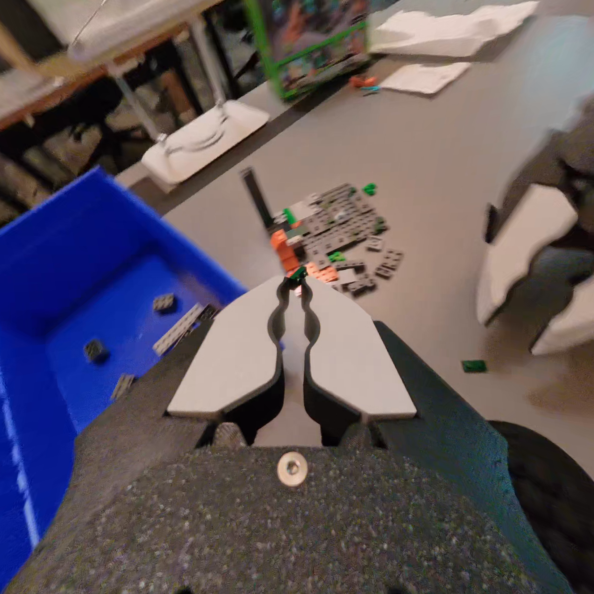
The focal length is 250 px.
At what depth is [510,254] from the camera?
0.163 meters

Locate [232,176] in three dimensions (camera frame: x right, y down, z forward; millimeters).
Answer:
(-104, -194, 401)

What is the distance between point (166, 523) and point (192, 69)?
12.746 feet

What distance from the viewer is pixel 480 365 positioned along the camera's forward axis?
0.197 m

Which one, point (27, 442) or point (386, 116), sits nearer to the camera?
point (27, 442)

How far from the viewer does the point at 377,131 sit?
37.9cm

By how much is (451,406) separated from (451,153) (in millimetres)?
371

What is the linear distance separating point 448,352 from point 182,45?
14.661 ft

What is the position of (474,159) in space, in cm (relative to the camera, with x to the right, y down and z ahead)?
(22.0, -17.1, 30.9)

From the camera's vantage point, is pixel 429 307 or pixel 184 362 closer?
pixel 184 362

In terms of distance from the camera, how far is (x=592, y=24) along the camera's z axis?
39.4 cm

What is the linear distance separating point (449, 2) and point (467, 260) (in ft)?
2.439

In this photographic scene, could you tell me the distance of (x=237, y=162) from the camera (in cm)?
42.0

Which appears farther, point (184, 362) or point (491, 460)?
point (184, 362)

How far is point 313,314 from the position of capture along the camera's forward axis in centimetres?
9.8

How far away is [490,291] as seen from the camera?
0.170 metres

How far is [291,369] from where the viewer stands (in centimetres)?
23.1

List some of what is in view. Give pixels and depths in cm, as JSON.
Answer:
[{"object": "green lego box", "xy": [308, 48], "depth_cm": 43.8}, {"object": "blue bin", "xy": [80, 257], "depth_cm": 31.4}]
